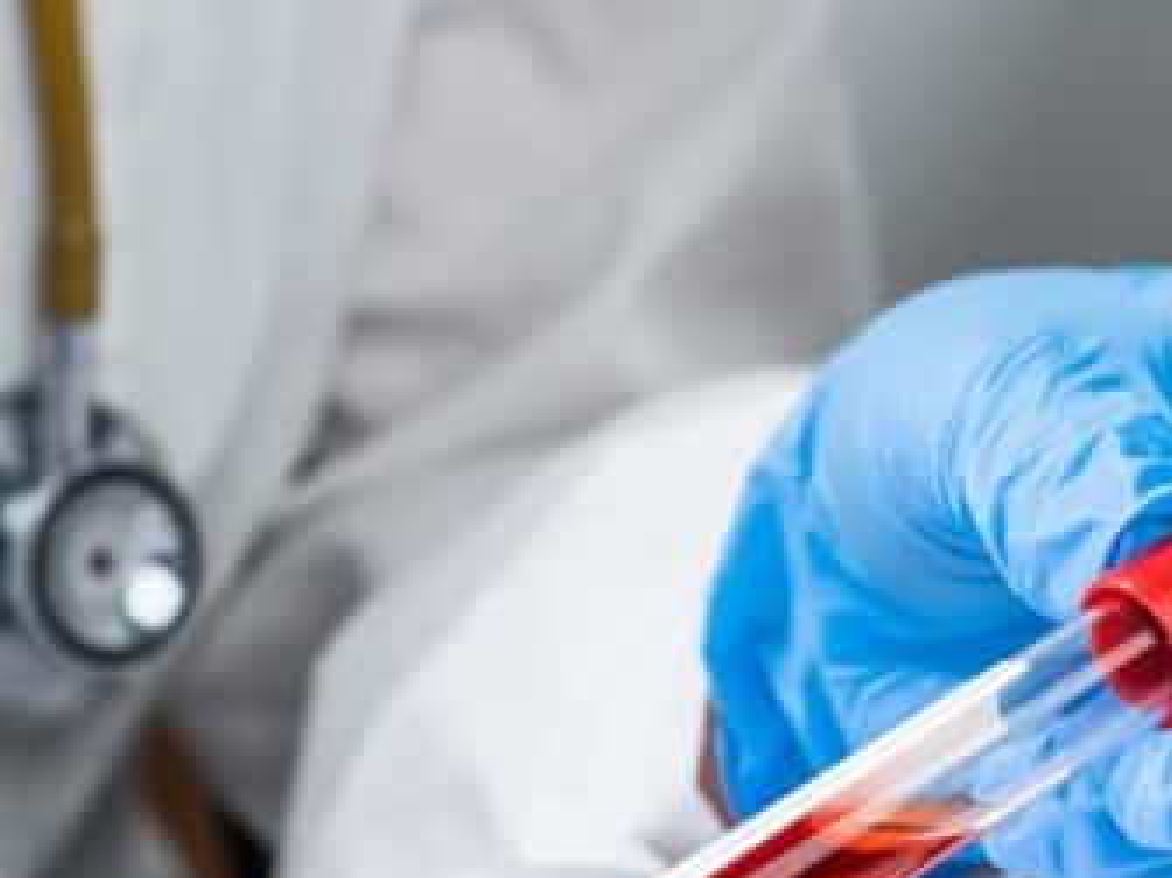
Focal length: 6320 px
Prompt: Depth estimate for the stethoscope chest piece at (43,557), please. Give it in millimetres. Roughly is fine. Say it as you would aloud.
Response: eight hundred fifteen millimetres

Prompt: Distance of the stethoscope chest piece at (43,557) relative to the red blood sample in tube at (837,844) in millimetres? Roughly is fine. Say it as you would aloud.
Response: two hundred nine millimetres

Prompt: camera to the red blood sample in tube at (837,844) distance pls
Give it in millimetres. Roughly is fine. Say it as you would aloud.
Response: six hundred thirty millimetres

